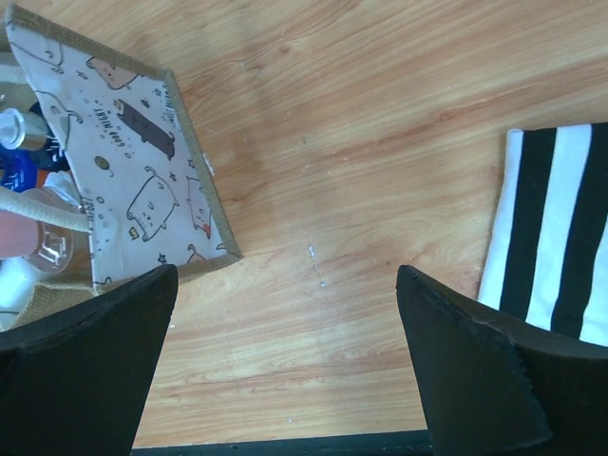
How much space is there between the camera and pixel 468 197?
29.9cm

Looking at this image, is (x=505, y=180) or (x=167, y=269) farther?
(x=505, y=180)

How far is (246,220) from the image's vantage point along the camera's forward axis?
0.373 m

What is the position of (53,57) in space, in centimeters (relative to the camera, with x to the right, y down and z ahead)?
(-18.2, -12.4, 26.9)

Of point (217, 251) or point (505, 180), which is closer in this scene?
point (505, 180)

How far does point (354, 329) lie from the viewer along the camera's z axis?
0.341 metres

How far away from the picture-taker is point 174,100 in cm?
38.8

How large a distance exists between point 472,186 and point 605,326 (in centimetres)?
13.4

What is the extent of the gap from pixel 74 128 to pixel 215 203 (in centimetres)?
15.0

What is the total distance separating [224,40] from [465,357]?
0.373 metres

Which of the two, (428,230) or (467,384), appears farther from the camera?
(428,230)

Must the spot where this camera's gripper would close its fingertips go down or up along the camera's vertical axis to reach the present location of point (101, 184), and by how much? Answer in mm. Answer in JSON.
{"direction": "up", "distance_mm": 48}

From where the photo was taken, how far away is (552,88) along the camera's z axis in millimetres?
274

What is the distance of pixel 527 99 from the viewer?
0.280 m

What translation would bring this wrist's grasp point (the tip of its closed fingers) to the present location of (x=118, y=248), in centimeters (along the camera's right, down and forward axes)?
(-12.1, -0.4, 10.6)

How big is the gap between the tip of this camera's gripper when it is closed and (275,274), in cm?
22.0

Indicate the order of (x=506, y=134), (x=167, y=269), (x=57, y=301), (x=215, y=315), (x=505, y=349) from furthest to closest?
(x=215, y=315) > (x=506, y=134) > (x=57, y=301) > (x=167, y=269) > (x=505, y=349)

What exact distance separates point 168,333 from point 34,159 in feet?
0.748

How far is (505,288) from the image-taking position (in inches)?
11.02

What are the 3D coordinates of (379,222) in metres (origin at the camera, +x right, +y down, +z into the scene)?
(0.069, -0.002, 0.327)

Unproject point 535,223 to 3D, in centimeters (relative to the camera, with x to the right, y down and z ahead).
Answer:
(16.8, -0.1, 26.3)

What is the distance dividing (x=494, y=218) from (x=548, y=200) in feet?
0.143

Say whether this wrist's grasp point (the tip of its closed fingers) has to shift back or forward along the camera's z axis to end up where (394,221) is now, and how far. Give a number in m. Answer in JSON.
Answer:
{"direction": "forward", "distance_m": 0.173}

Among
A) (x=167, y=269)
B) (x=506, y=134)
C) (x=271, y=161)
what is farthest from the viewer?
(x=271, y=161)

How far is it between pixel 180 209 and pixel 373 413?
0.845 ft

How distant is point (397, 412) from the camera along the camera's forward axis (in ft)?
1.090

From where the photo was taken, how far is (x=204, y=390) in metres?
0.406
